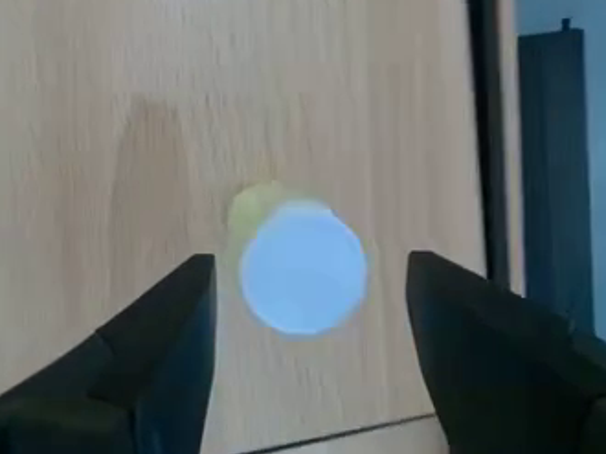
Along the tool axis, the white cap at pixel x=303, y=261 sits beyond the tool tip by 1.3 cm.
